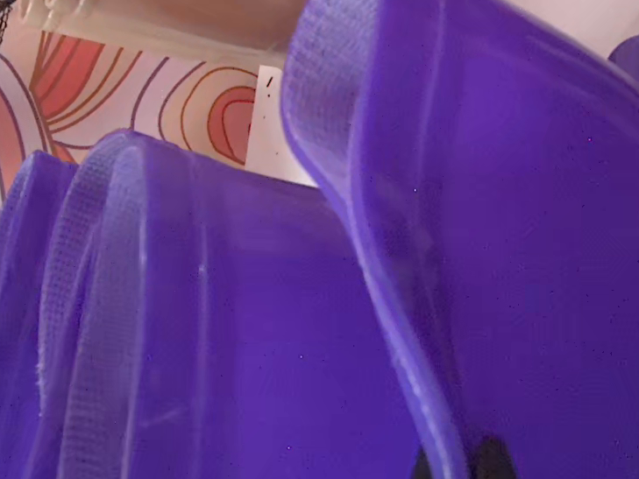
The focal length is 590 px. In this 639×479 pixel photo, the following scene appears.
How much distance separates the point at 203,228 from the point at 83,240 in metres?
0.096

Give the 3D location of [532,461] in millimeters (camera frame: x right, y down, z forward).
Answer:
(38, 36, 105)

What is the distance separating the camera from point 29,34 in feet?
2.247

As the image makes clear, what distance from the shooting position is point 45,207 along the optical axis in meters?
0.288

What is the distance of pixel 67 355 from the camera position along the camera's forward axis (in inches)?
8.23

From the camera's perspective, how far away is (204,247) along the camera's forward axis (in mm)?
147

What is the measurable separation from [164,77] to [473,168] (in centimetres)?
71.2

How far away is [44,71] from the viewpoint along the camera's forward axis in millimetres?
693

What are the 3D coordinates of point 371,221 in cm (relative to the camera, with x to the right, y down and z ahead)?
(0.9, -0.3, 9.5)

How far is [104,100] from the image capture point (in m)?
0.727

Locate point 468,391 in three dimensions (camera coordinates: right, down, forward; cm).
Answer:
(2.5, 2.4, 10.1)

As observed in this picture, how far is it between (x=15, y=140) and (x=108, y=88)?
4.09 inches

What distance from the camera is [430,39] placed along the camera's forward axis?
0.340ft

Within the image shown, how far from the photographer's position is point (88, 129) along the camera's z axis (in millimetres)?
719

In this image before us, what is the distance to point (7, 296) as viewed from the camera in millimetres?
283
